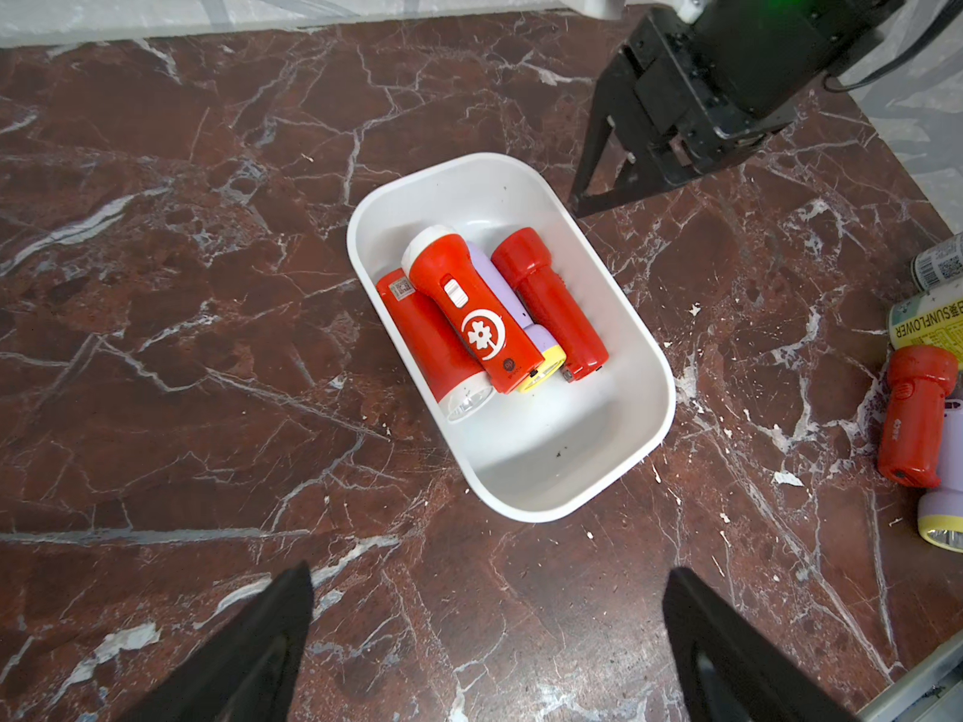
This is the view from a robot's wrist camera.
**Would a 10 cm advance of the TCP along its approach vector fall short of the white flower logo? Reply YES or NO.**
YES

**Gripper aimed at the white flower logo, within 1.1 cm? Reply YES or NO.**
NO

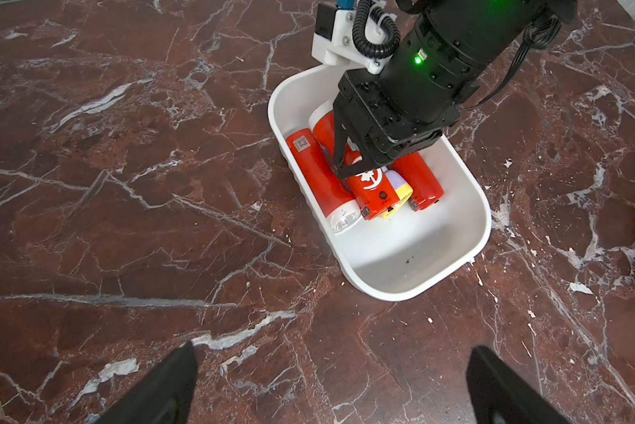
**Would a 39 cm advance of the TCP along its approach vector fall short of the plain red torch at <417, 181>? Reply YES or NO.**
NO

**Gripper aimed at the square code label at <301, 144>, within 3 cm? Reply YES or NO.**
NO

